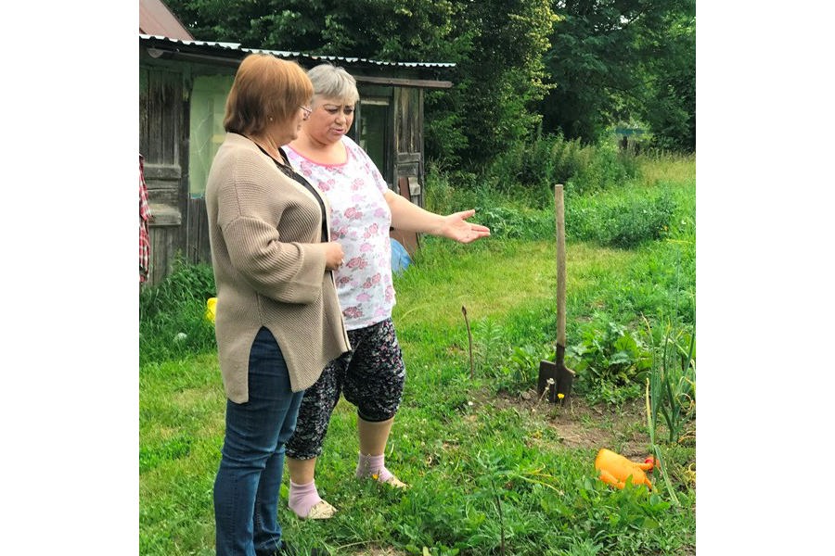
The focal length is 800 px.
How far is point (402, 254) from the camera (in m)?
7.902
